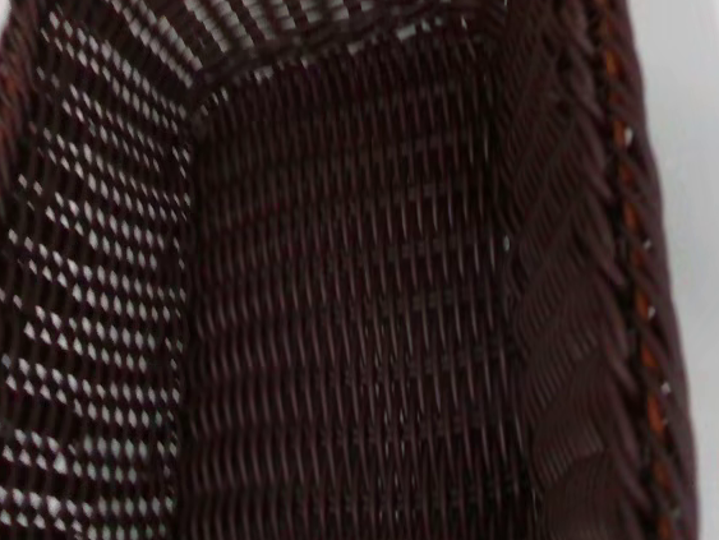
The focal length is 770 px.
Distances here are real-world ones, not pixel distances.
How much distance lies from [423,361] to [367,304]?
0.032 m

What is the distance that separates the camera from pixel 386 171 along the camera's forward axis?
30.7 cm

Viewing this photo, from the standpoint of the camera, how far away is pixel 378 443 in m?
0.276

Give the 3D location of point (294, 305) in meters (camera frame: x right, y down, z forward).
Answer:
(-0.026, 0.014, 0.303)

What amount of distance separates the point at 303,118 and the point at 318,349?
10.2cm

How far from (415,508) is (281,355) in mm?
77

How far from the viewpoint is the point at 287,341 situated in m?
0.300

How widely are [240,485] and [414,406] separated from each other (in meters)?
0.074

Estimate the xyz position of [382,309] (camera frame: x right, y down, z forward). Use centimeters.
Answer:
(0.9, 1.5, 28.9)

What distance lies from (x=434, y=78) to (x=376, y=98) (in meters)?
0.026

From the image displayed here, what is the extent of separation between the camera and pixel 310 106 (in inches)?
12.98

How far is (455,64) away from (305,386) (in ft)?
0.459

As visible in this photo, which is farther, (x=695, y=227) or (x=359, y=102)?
(x=359, y=102)

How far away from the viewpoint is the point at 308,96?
0.331 m

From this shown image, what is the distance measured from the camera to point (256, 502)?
0.289 m

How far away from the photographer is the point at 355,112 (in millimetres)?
321

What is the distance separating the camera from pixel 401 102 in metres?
0.314

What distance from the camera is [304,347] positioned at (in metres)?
0.296

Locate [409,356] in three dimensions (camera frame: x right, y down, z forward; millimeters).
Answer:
(18, 32, 280)
